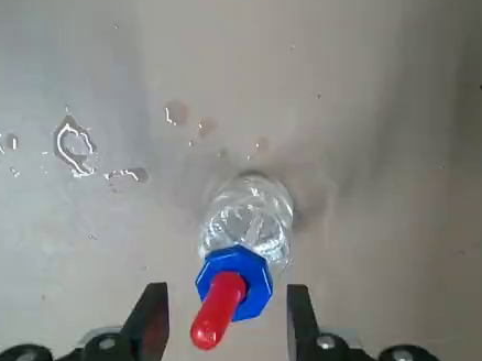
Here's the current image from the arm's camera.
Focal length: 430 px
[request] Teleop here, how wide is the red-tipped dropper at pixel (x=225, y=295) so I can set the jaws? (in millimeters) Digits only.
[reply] 13
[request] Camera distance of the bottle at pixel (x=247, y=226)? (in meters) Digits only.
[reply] 0.228
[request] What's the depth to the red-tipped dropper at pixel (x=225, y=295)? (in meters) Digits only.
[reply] 0.178
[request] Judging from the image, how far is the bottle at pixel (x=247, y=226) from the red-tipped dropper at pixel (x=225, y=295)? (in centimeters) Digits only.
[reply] 5.4
